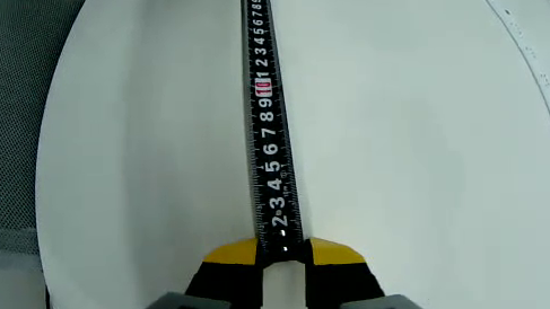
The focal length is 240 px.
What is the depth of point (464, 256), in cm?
11.4
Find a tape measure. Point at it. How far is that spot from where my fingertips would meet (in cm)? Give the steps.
Where the fingertips would meet: at (293, 235), depth: about 12.5 cm
Tape measure: at (275, 195), depth: about 11.6 cm
Forward = object depth - fingertip depth = 11.6 - 12.5 = -0.9 cm
Right of the fingertips: about -1.0 cm
Down from the fingertips: about -2.7 cm
Total distance = sqrt(forward^2 + right^2 + down^2) = sqrt((-0.9)^2 + (-1.0)^2 + (-2.7)^2) = 3.0 cm
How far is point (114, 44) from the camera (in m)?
0.18
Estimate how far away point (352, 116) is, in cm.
15.0
